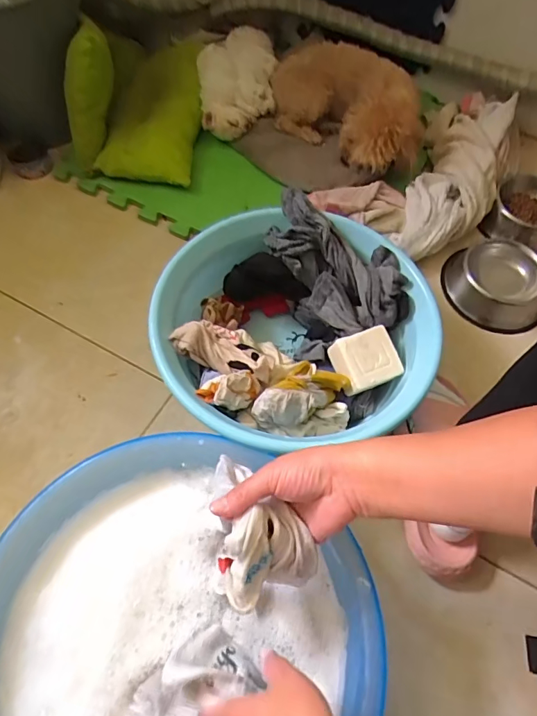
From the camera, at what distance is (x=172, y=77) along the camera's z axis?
86.0 centimetres

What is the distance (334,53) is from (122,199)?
45.3 centimetres

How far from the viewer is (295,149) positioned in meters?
0.870

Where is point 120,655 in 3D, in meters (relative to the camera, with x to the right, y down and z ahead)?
(-0.136, 0.274, 0.422)

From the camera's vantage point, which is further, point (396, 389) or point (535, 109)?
point (535, 109)

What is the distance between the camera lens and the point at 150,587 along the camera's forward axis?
450 millimetres

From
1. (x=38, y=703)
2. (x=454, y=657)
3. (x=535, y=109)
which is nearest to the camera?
(x=38, y=703)

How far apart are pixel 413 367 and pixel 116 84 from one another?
702mm

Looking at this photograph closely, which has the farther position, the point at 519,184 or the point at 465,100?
the point at 465,100

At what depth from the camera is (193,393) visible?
1.680ft

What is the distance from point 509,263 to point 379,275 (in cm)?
28.4

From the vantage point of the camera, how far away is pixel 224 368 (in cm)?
55.2

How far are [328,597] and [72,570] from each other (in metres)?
0.255

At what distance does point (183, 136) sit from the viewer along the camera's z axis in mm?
821

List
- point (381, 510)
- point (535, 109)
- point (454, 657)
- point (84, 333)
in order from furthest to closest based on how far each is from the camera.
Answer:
1. point (535, 109)
2. point (84, 333)
3. point (454, 657)
4. point (381, 510)

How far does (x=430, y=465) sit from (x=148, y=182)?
0.697 m

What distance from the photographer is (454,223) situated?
746mm

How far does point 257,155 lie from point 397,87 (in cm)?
27.3

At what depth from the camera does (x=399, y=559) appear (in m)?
0.554

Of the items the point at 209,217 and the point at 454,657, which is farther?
the point at 209,217

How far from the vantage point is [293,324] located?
2.288 ft

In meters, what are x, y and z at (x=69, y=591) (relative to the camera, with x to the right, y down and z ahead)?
(-0.193, 0.226, 0.444)

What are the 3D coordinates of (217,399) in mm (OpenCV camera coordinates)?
(-56, 46, 509)
